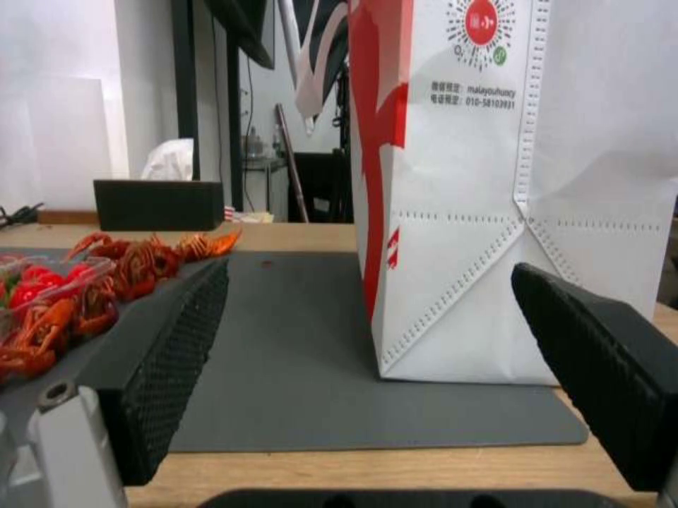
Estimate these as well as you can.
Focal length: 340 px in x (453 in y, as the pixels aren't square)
> Quick one: depth of the surface at <180, 360> (cm)? Leave out the unit.
8.9
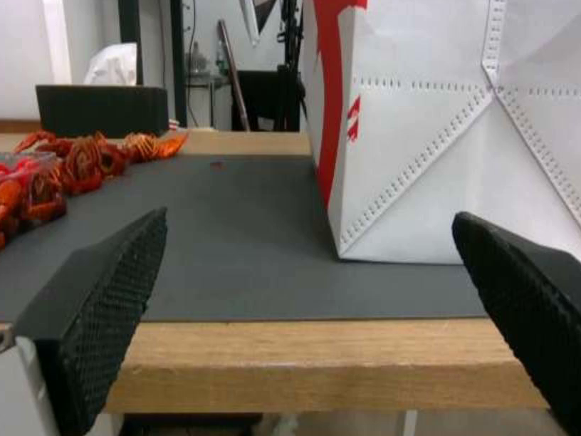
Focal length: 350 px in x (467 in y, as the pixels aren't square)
> Quick one: depth of the surface at <69, 3> (cm)? Leave out the unit.
74.5
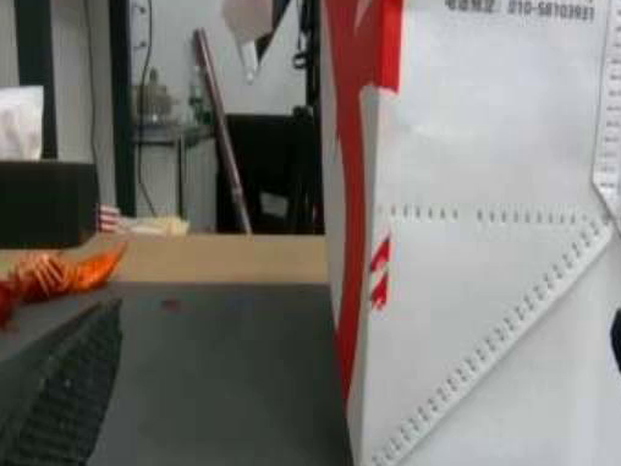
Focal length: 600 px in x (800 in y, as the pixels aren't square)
> Quick one: depth of the surface at <355, 36> (cm)? Leave out the unit.
25.6
